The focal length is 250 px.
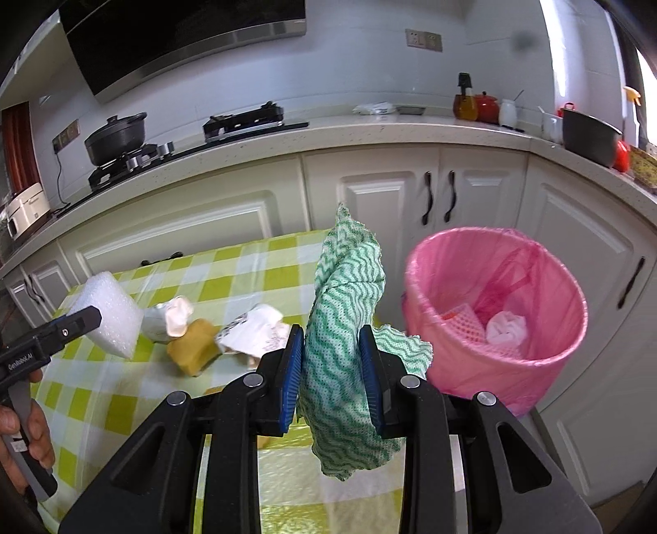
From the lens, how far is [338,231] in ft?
0.464

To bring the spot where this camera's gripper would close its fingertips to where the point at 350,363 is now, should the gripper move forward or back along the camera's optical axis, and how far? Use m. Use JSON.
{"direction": "back", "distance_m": 0.024}

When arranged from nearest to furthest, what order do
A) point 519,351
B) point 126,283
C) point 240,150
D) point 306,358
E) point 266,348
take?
point 306,358 < point 266,348 < point 519,351 < point 240,150 < point 126,283

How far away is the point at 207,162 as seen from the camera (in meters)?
0.386

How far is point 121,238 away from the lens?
0.457 meters

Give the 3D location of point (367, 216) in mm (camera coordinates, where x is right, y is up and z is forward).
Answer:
(81, 119, 539)

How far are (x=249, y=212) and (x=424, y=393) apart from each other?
49.0 cm

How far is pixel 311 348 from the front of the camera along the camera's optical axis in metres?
0.109

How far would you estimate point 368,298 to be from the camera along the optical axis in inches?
5.02

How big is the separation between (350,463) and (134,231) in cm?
61.7

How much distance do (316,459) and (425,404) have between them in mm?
176

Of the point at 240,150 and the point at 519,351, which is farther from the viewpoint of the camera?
the point at 240,150

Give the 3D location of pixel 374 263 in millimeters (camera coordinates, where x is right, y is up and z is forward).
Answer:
(25, 5, 142)

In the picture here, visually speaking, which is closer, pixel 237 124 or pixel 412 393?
pixel 412 393

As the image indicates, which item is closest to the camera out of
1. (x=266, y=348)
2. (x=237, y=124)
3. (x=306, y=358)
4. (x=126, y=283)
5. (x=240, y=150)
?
(x=306, y=358)

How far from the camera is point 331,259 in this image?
137 millimetres

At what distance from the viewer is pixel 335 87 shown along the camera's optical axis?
805 millimetres

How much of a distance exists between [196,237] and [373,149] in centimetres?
41.6

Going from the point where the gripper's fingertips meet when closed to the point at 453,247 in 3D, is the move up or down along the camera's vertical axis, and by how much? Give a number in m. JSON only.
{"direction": "up", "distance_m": 0.072}

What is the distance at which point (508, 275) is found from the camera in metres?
0.326

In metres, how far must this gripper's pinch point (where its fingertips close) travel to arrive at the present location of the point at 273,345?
0.147

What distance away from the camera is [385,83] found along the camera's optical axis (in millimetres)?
809

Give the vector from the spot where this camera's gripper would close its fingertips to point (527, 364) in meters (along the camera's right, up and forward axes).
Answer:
(0.159, -0.039, 0.019)

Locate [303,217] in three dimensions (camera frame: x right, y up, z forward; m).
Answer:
(-0.056, 0.112, 0.518)

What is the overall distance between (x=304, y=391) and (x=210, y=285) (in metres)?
0.350

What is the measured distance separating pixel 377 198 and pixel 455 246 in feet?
0.757

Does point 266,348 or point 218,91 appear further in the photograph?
point 218,91
